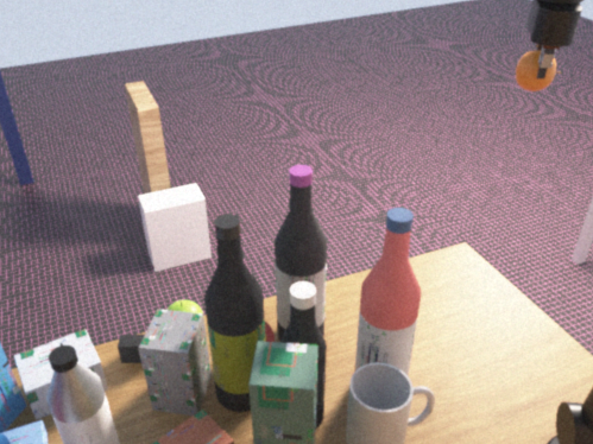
Determine whether the bottle at column 233, row 317 is located at a distance greater than 30 cm from the camera. (yes/no) Answer: Yes.
Which of the box at column 284, row 413 and the surface at column 212, row 438 is the camera farther from? Answer: surface at column 212, row 438
In this picture, how far from the camera is the surface at column 189, row 370, in cm? Just the number. Answer: 76.4
